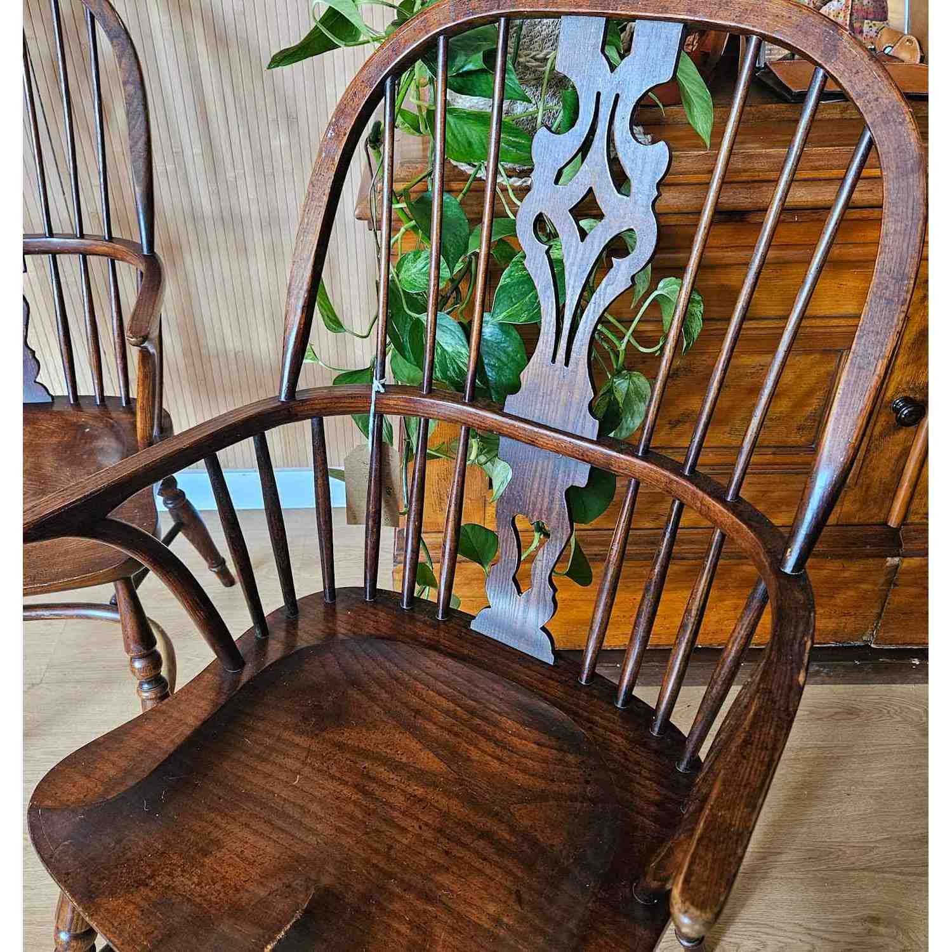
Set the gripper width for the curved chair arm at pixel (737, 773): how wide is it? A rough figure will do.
48 millimeters.
